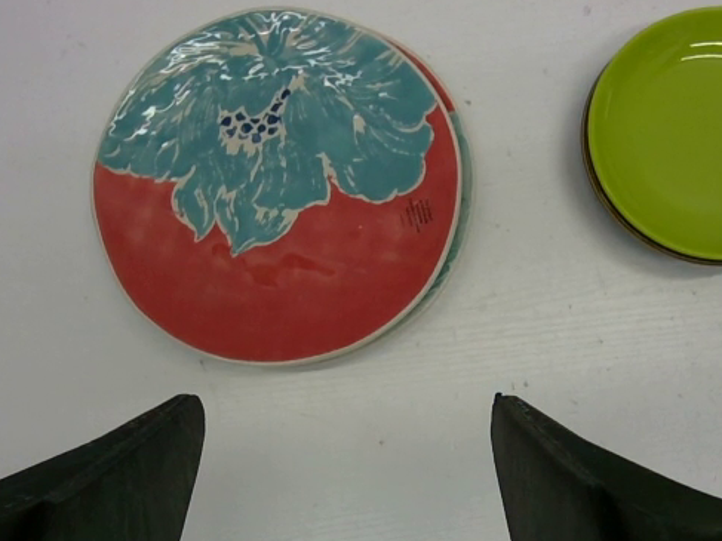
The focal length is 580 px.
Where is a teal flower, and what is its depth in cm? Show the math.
Location: (269, 107)
Endpoints: (131, 173), (416, 69)
Size in the image = √((416 − 131)² + (173 − 69)²) = 303 px
Actual size ≈ 17.9 cm
Depth = focal length × actual size ÷ size in the image = 580 × 17.9 ÷ 303 = 34.3 cm
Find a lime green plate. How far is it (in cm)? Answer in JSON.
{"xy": [713, 110], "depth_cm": 34.1}
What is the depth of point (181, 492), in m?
0.135
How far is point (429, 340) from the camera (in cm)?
35.8
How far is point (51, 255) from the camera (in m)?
0.379
